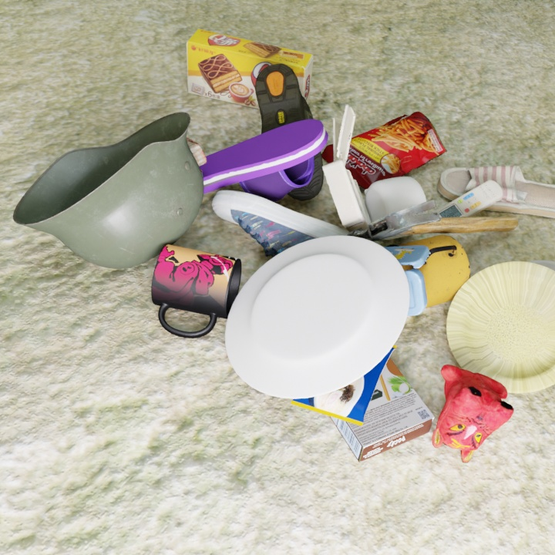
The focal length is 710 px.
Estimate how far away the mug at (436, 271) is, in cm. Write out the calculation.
Endpoints: (426, 237), (450, 300)
True size: about 9.4 cm
Size in pixels = sqrt((450 - 426)^2 + (300 - 237)^2) = 67 px
Depth = focal length * true size / size in pixels = 710 * 9.4 / 67 = 99.6 cm
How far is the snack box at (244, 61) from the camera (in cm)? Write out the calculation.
Endpoints: (187, 59), (310, 86)
True size: about 24.0 cm
Size in pixels = sqrt((310 - 187)^2 + (86 - 59)^2) = 126 px
Depth = focal length * true size / size in pixels = 710 * 24.0 / 126 = 135.2 cm
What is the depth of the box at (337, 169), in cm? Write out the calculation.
Endpoints: (346, 105), (363, 230)
True size: about 18.8 cm
Size in pixels = sqrt((363 - 346)^2 + (230 - 105)^2) = 126 px
Depth = focal length * true size / size in pixels = 710 * 18.8 / 126 = 105.9 cm
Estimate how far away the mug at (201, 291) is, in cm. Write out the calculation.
Endpoints: (194, 249), (194, 338)
True size: about 11.7 cm
Size in pixels = 338 - 249 = 89 px
Depth = focal length * true size / size in pixels = 710 * 11.7 / 89 = 93.3 cm
